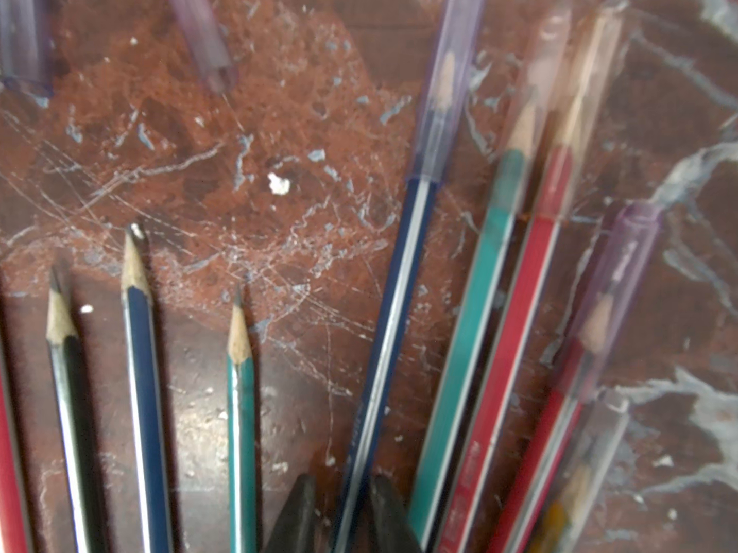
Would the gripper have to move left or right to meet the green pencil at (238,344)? From what I can see, left.
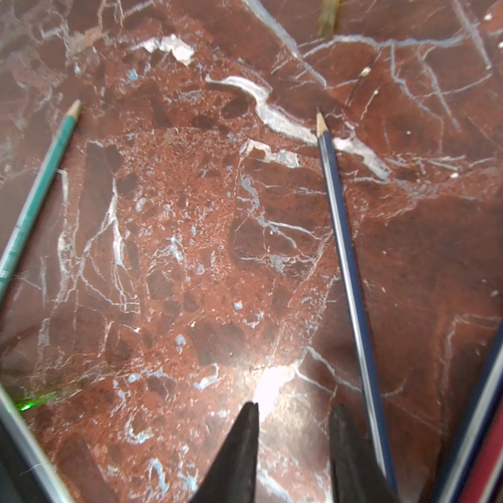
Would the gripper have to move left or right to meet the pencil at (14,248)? From what I can see, left.
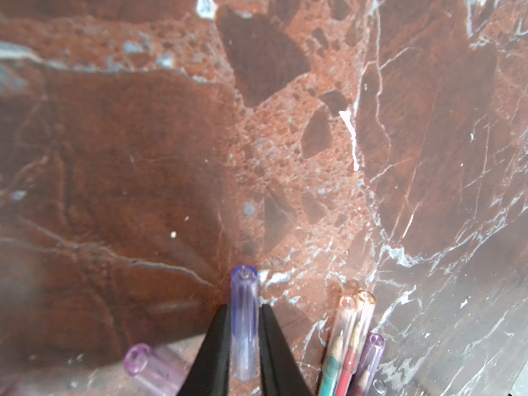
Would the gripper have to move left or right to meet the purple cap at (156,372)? From what I can see, left.
